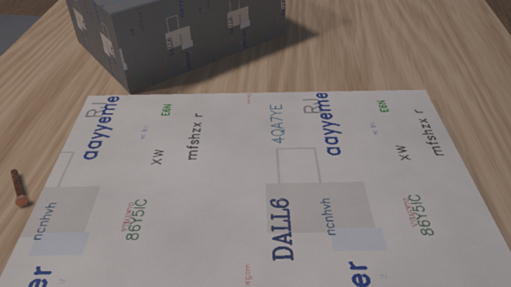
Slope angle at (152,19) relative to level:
90 deg
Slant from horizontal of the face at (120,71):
89 deg
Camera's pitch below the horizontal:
41 deg
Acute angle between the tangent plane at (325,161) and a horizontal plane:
0 deg
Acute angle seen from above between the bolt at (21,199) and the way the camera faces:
30 deg
